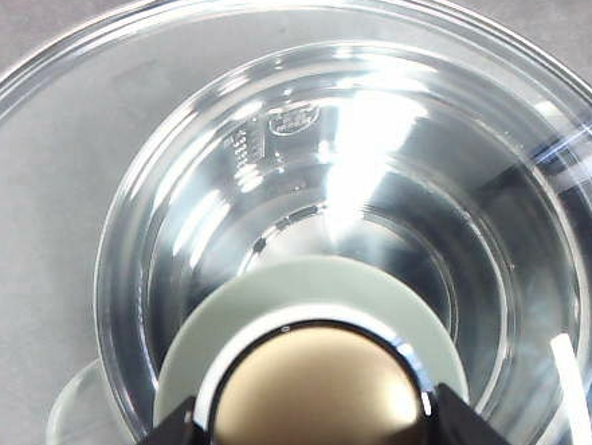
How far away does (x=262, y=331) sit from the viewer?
0.110m

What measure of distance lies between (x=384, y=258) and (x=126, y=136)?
0.195 metres

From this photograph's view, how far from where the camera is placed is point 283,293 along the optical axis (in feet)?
0.408

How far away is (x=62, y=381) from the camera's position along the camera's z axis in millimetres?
399

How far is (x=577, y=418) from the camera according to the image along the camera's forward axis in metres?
0.226

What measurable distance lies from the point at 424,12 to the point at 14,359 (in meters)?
0.351

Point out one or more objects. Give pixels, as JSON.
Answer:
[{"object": "glass lid", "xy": [3, 276]}]

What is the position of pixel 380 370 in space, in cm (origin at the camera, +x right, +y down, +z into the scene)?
(1.5, 2.7, 10.8)

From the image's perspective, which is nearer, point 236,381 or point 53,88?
point 236,381

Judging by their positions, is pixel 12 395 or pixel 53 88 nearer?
pixel 53 88

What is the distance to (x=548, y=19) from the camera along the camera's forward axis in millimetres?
480

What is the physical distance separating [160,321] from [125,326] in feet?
0.055

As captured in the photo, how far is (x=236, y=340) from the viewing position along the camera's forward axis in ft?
0.360

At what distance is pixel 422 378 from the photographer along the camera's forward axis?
10.8 cm

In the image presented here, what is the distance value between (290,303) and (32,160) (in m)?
0.358

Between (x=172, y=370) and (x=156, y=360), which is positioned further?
(x=156, y=360)

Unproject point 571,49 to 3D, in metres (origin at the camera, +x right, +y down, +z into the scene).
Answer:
(0.213, -0.134, 0.472)

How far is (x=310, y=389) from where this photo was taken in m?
0.107
